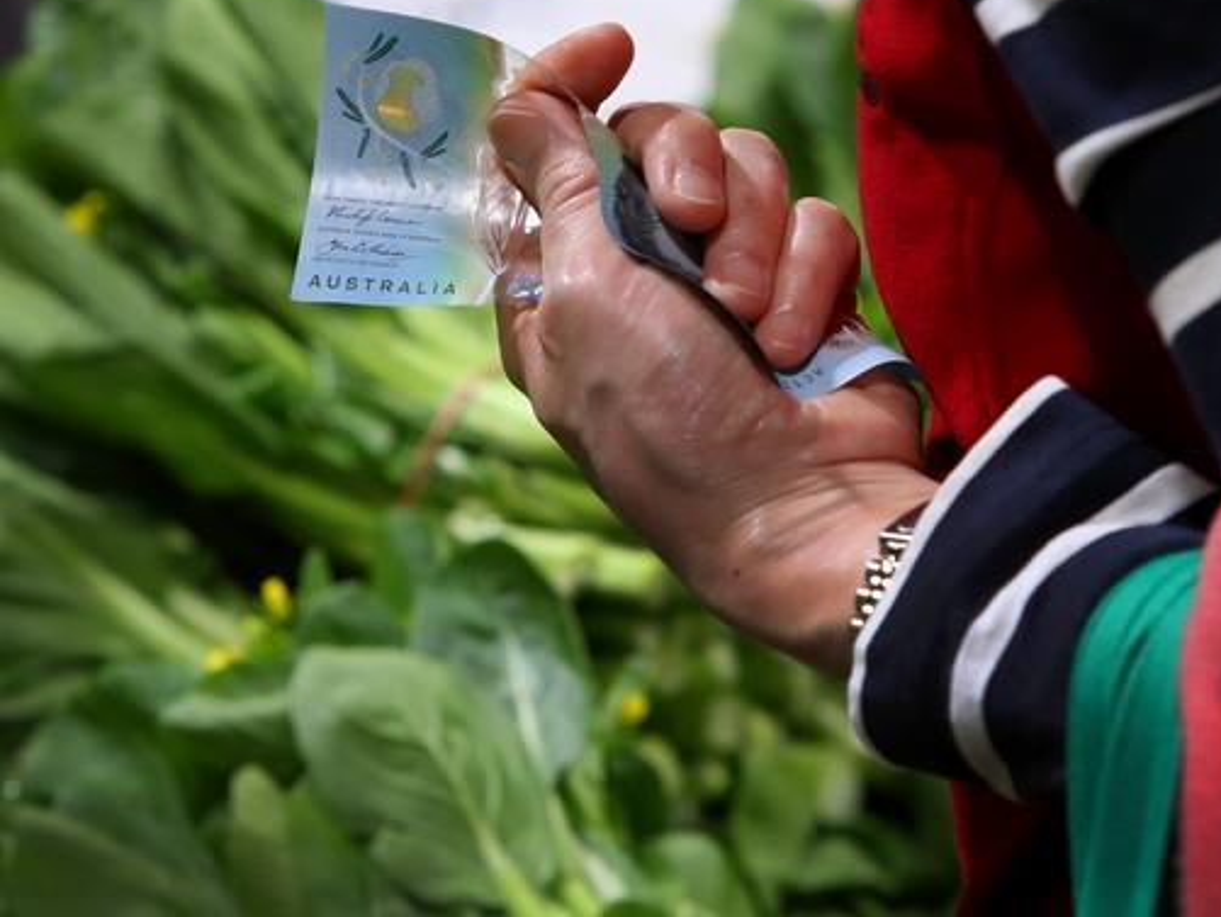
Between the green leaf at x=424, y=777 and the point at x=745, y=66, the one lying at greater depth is the point at x=745, y=66.
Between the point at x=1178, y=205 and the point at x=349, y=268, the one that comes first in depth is the point at x=1178, y=205.
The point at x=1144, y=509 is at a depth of 51.7 centimeters.
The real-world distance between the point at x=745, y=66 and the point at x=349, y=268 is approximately 47.3 centimeters.
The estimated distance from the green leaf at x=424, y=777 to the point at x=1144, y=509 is 34.0 centimeters.
